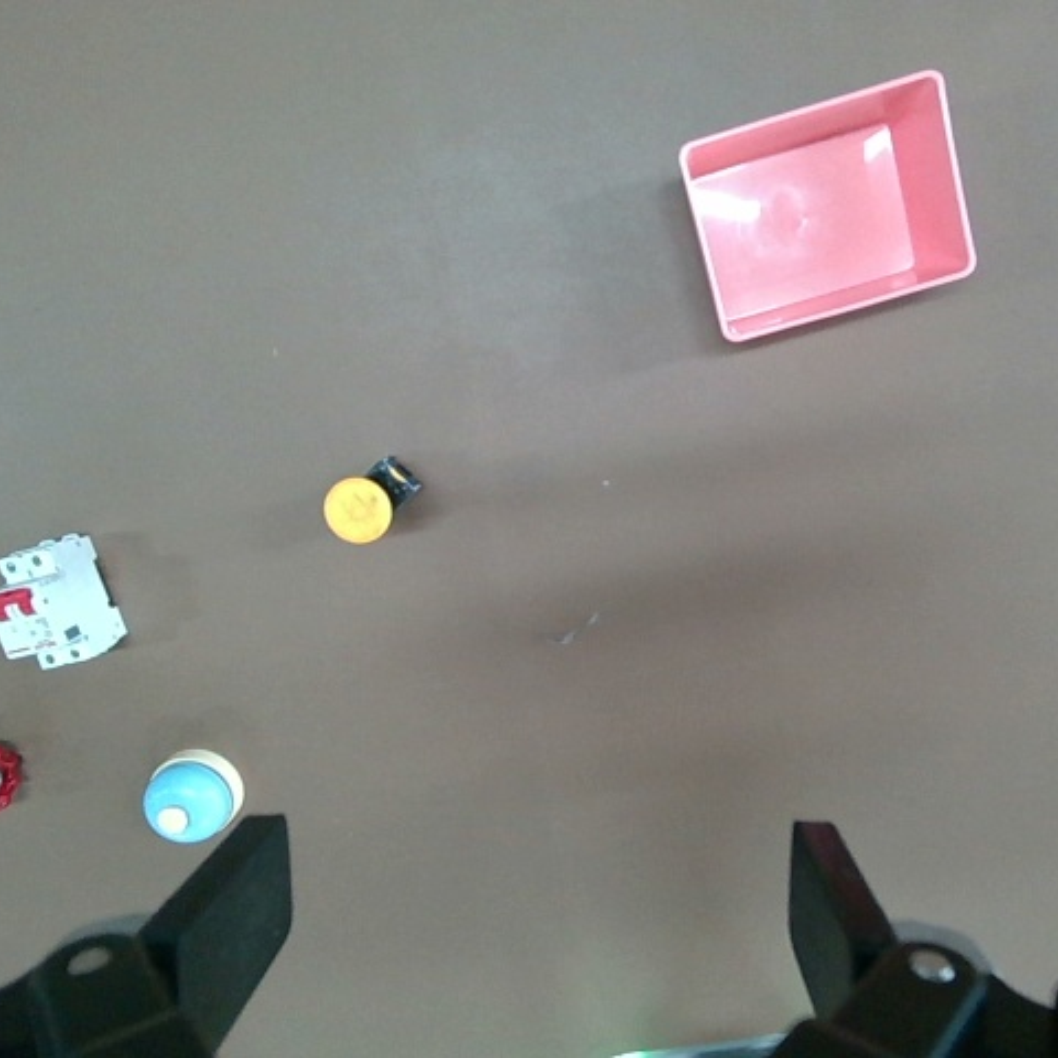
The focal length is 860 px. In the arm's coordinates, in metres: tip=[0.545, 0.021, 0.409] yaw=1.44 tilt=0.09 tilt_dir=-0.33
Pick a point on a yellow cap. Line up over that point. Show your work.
Yellow cap: at (358, 501)
Spot straight below the gripper: (593, 495)
Offset right in the image ≈ -0.135 m
Offset up in the image ≈ 0.011 m
Image right, in the arm's axes = (cos(yaw), sin(yaw)) = (cos(1.44), sin(1.44)) = (0.130, 0.991)
Image up, in the arm's axes = (-sin(yaw), cos(yaw)) = (-0.991, 0.130)
Move = offset right · image right + offset up · image up = -0.135 · (0.130, 0.991) + 0.011 · (-0.991, 0.130) = (-0.028, -0.132) m
Goal = tip + move = (0.545, 0.021) + (-0.028, -0.132) = (0.517, -0.111) m
Length of the move = √((-0.028)² + (-0.132)²) = 0.135 m
Lined up before moving (within 0.02 m)? 0.135 ≥ 0.02, so no
